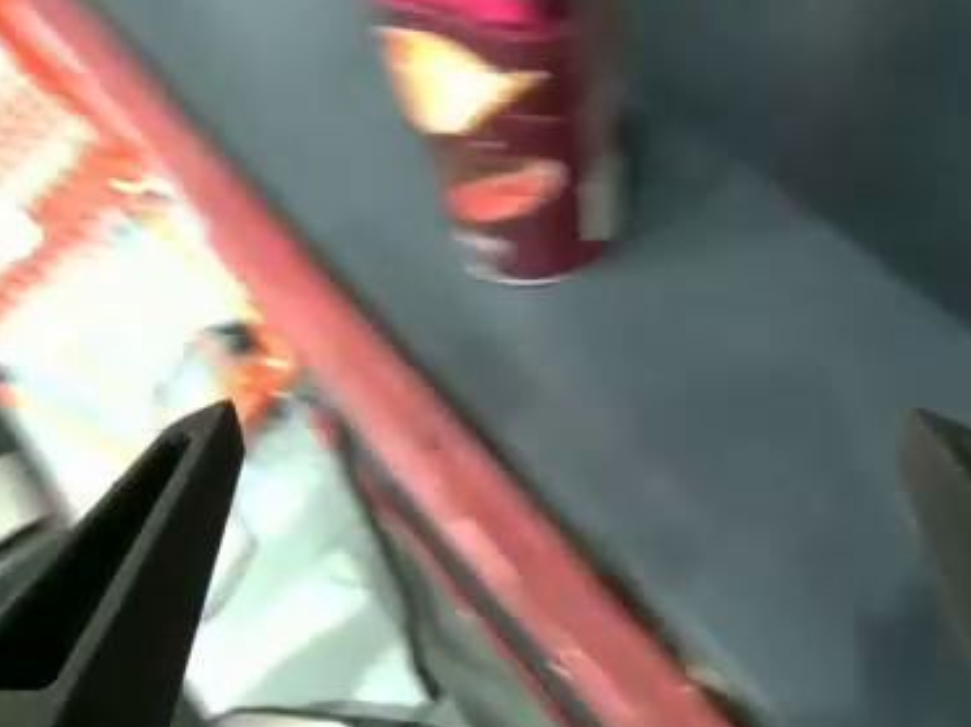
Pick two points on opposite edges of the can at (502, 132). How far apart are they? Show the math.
Real span ≈ 6.0 cm
Endpoints: (425, 138), (613, 124)
Apparent span = √((613 − 425)² + (138 − 124)²) = 189 px
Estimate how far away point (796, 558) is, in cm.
27.1
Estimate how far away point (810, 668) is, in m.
0.257
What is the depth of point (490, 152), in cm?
26.6
